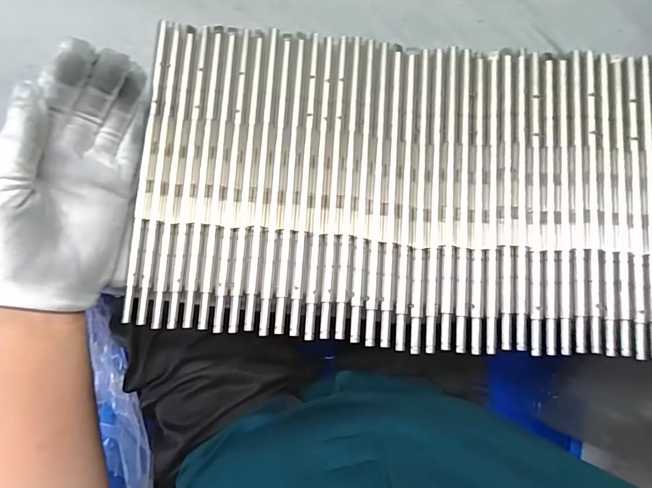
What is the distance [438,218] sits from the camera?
29.4cm

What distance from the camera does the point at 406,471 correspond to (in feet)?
0.65

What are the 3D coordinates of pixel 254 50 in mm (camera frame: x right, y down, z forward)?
(-52, -140, 299)

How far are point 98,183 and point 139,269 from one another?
60 millimetres

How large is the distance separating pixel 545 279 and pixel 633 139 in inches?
4.87

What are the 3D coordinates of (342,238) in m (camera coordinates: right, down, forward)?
(0.010, -0.003, 0.286)

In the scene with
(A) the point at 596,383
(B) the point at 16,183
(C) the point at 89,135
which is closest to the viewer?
(B) the point at 16,183

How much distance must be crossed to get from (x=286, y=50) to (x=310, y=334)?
202 mm

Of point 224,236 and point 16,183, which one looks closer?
point 16,183

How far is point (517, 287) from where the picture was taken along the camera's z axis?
0.956 feet

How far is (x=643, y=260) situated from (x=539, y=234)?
0.07 metres

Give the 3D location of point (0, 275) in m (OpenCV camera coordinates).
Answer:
(-0.179, 0.017, 0.218)

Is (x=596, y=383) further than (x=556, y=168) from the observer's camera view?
Yes

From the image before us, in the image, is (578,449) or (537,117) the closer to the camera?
(537,117)

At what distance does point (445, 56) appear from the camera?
0.31 meters

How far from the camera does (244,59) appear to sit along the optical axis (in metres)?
0.30

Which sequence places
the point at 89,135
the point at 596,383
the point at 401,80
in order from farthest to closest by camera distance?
the point at 596,383
the point at 401,80
the point at 89,135

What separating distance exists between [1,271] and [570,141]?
37.3 cm

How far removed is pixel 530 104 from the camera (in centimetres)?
31.4

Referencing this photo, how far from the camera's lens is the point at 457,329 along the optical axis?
284 millimetres

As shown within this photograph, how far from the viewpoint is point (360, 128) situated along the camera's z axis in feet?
0.98

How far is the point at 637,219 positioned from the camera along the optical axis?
0.31 meters

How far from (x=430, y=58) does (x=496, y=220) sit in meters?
0.13
